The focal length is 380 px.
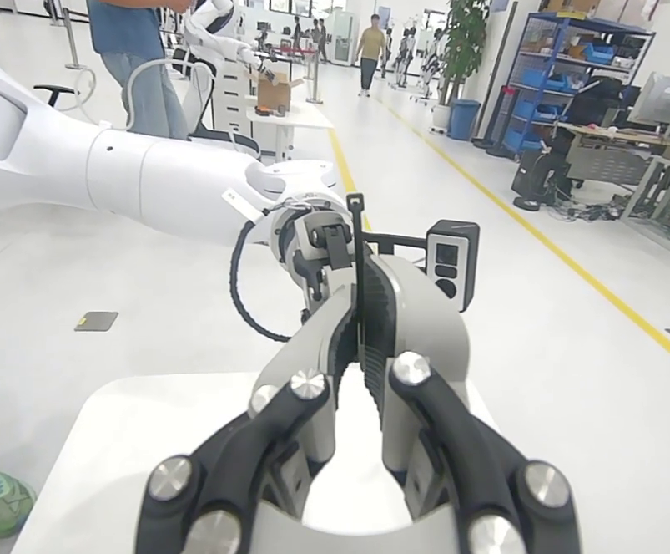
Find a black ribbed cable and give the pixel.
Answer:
[234, 286]

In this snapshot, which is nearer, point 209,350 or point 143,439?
point 143,439

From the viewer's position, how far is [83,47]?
5.399m

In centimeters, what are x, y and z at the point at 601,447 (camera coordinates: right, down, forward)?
(100.6, 64.0, 132.0)

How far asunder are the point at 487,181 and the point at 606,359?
2.521m

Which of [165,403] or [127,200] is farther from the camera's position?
[165,403]

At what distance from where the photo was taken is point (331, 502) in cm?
45.0

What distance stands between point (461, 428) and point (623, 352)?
2265mm

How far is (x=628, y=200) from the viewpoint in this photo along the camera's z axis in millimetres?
3474

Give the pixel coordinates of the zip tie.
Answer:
(359, 269)

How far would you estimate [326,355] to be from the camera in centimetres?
9.9

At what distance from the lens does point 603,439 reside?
1.349m

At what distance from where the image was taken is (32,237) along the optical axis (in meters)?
2.081

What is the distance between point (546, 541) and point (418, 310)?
59 millimetres

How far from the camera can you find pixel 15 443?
118.1 cm

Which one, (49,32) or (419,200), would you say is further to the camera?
(49,32)

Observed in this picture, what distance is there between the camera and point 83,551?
39.0cm

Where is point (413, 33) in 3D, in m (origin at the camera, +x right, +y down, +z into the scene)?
(1.345, -4.082, 6.181)

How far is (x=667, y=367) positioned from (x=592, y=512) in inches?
41.89
